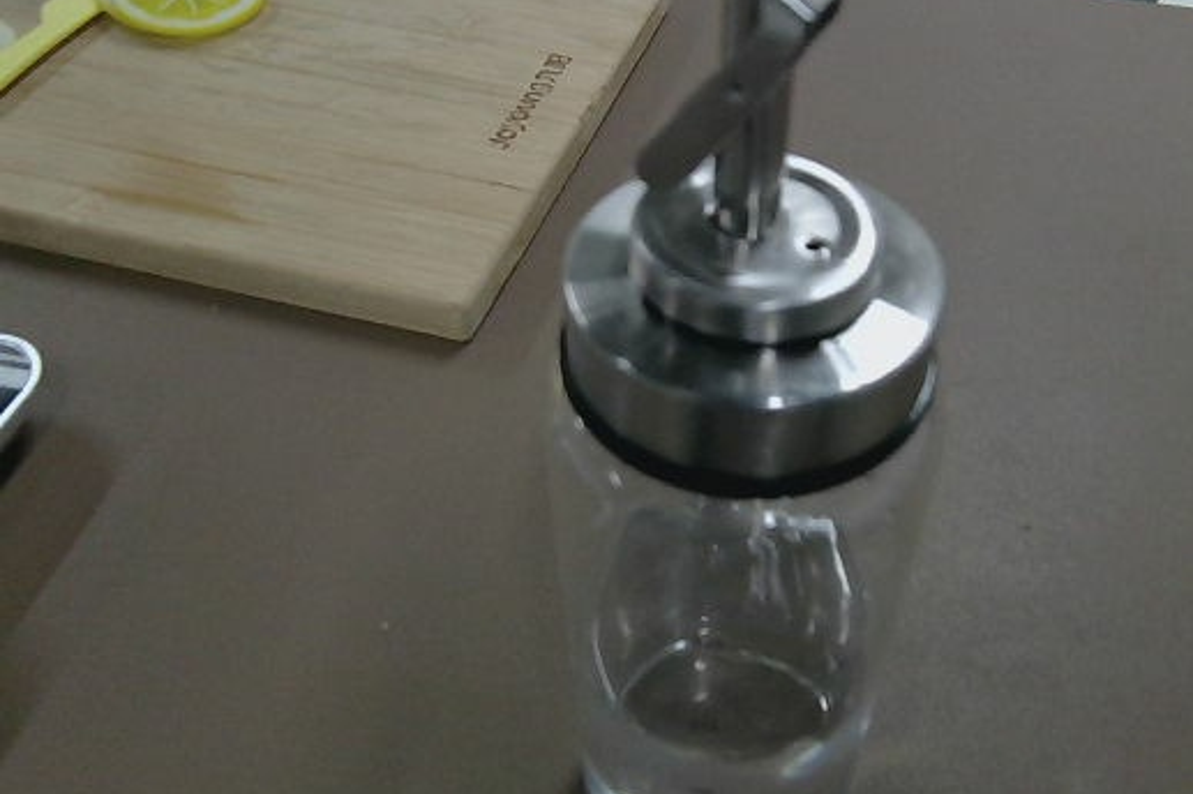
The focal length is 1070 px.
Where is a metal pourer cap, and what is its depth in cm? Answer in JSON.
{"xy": [755, 298], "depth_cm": 13.1}
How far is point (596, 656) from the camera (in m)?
0.175
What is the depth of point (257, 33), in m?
0.450
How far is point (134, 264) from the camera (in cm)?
36.3
